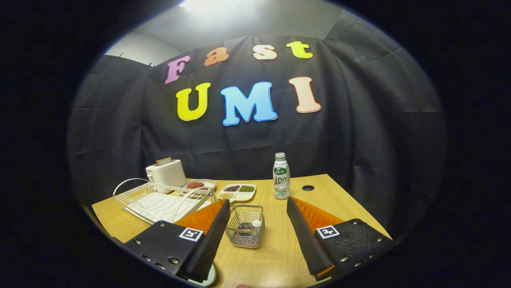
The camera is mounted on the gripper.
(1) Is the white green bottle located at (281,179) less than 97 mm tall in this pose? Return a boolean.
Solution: false
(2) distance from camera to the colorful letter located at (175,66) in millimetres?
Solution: 712 mm
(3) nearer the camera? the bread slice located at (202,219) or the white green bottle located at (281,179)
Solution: the bread slice
